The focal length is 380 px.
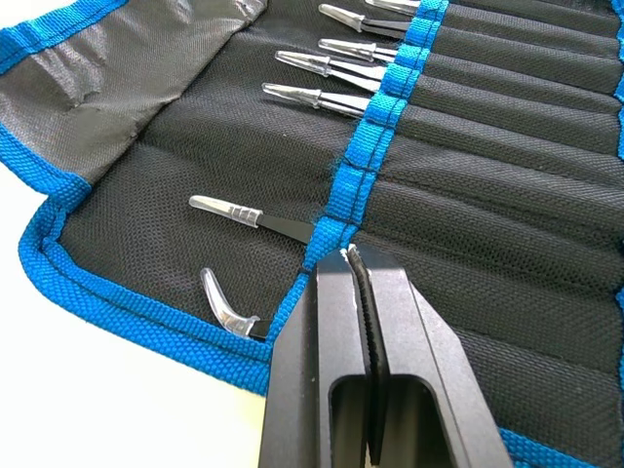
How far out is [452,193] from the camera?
11.1cm

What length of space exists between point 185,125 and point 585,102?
0.15m

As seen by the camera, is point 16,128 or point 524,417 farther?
point 16,128

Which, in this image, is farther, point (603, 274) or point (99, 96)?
point (99, 96)

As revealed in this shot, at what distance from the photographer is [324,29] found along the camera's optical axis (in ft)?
0.54

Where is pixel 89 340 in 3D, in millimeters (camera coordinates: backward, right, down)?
(-95, -56, 27)

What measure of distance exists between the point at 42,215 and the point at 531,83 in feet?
0.57

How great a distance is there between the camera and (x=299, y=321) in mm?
68

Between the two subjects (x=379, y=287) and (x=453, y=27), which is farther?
(x=453, y=27)

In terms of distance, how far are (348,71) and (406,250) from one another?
7.8 cm

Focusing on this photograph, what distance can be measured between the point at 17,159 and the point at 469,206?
0.450 ft

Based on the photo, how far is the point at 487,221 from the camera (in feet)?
0.35

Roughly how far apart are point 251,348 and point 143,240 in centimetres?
4.6

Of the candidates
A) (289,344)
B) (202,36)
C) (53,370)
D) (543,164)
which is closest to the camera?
(289,344)

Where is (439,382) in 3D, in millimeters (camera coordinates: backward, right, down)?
(-57, 19, 23)

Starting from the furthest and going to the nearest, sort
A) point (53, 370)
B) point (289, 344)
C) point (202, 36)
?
point (202, 36) → point (53, 370) → point (289, 344)

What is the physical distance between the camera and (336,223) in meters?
0.11

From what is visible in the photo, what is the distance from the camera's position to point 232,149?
0.12 meters

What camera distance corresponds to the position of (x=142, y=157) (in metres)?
0.13

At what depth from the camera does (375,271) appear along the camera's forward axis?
76 millimetres

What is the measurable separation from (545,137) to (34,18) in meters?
0.19

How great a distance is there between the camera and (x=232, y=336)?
0.304ft

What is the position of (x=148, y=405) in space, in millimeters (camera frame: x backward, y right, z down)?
(-89, -39, 41)
